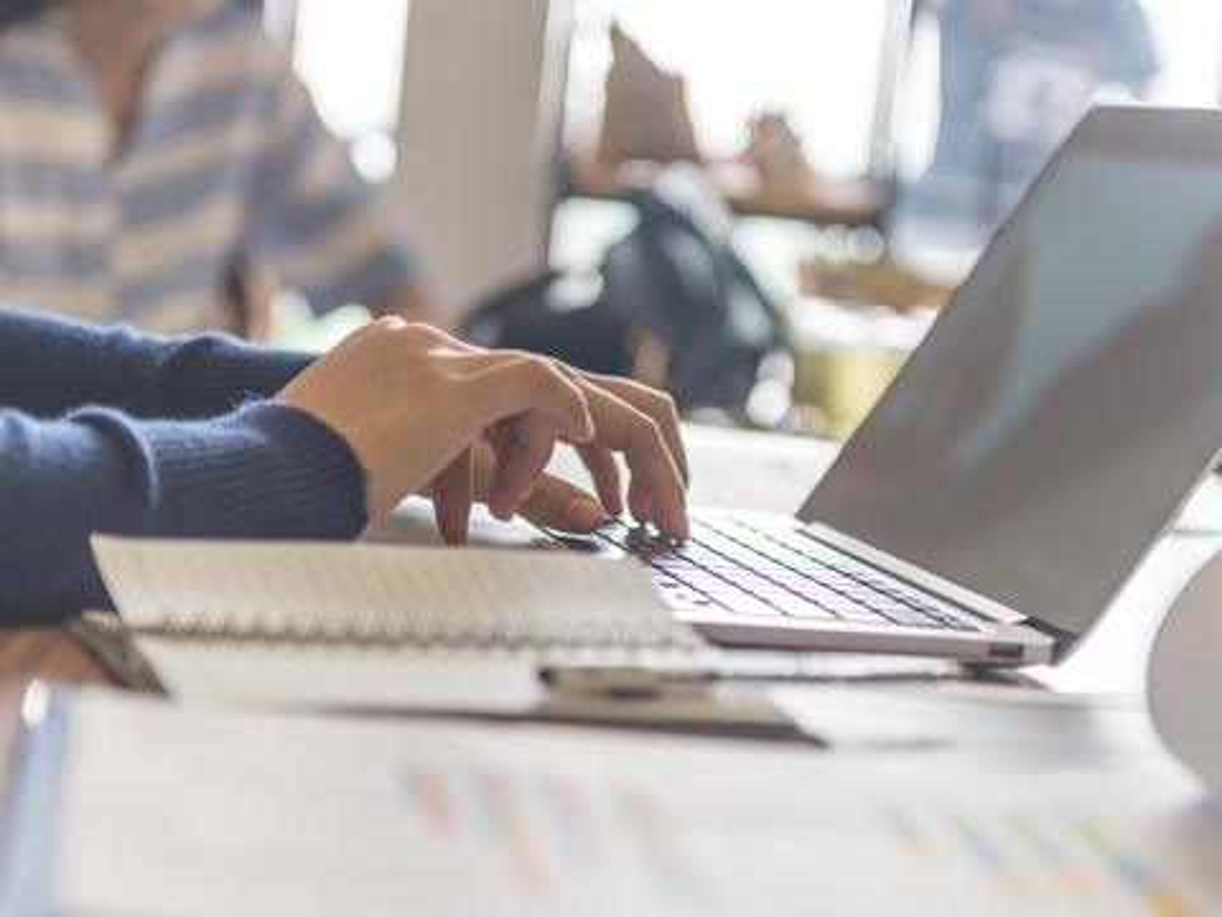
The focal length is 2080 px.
the black bag at [650, 301] width (real): 26 centimeters
farther object (the lined notebook page at [383, 592] | the black bag at [650, 301]): the black bag
longest side of the spiral notebook at [395, 632]: 21 centimeters
3D distance between the notebook spiral binding at [444, 630] and the laptop keyboard at [772, 579]: 17 centimeters
